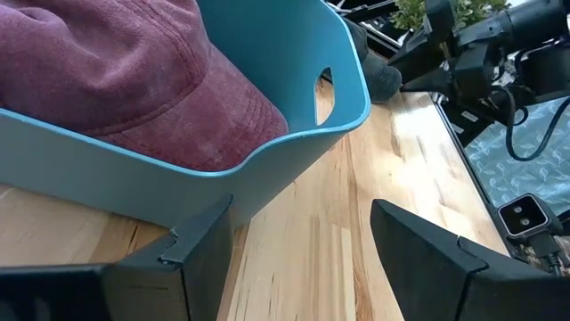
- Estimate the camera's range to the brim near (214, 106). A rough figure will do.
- about 17 centimeters
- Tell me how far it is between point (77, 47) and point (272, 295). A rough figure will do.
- about 16 centimeters
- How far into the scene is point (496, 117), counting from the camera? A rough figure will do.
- about 67 centimeters
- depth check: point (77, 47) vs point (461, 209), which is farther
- point (461, 209)
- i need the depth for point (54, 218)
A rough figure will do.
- about 15 centimeters
